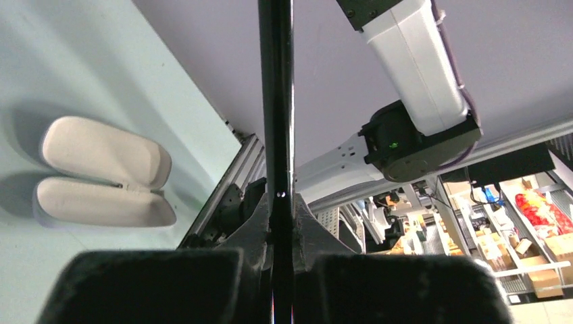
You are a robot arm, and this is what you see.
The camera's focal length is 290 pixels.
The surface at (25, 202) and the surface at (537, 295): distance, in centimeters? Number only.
417.5
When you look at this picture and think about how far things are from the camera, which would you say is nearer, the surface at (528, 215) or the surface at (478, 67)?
surface at (478, 67)
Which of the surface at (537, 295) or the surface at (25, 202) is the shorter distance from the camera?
surface at (25, 202)
